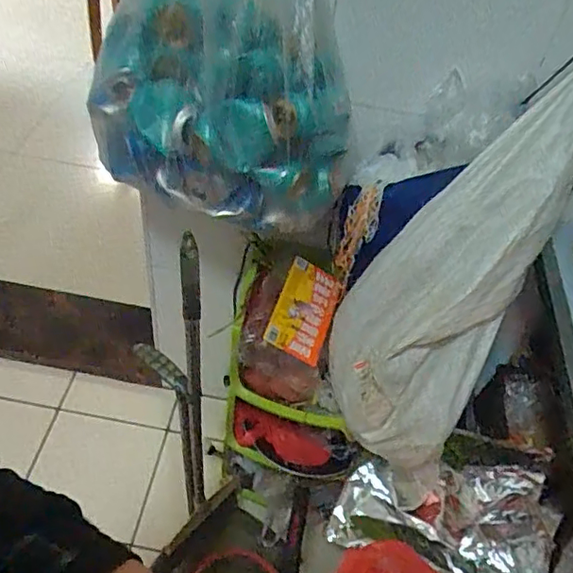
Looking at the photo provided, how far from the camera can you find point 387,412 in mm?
829

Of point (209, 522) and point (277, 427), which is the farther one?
point (209, 522)

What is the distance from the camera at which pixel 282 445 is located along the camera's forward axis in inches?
45.23

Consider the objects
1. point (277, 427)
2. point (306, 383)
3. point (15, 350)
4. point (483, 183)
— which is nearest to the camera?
point (483, 183)

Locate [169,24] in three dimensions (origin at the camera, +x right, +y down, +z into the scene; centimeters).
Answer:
(-14.8, -33.1, 70.9)

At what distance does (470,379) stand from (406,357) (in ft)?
0.313

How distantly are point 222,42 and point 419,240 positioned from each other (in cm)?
36.6

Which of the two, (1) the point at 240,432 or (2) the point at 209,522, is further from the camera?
(2) the point at 209,522

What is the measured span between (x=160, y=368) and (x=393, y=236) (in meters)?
0.395

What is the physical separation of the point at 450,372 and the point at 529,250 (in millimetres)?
196

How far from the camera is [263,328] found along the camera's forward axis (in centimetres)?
90.8

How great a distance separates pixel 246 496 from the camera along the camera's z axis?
129.8 cm

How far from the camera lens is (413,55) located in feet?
2.825

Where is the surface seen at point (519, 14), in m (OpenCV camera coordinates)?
(0.312, -0.365, 0.774)

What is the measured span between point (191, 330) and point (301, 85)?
1.101ft

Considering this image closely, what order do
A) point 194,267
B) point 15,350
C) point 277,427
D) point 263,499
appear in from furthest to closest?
point 15,350, point 263,499, point 277,427, point 194,267

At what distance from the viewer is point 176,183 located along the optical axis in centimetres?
78.3

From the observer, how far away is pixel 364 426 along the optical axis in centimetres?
85.3

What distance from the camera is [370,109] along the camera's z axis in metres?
0.878

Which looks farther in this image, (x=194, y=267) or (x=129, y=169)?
(x=129, y=169)

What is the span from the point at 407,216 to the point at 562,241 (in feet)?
0.946

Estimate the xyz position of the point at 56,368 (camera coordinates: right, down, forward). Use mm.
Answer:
(-648, 231, 1539)

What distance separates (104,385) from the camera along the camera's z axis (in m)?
1.534
